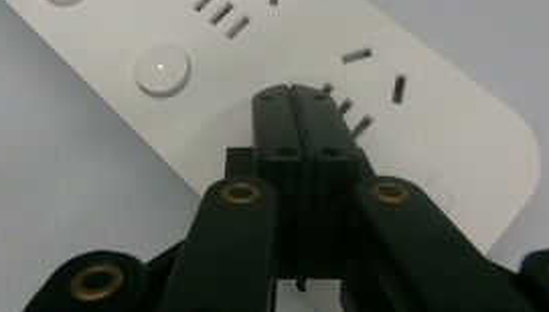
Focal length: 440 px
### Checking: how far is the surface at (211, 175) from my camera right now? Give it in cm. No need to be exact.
Roughly 11 centimeters.

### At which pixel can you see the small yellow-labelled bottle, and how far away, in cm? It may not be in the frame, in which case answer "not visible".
not visible

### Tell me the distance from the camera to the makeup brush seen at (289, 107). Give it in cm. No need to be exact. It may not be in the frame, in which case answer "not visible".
not visible

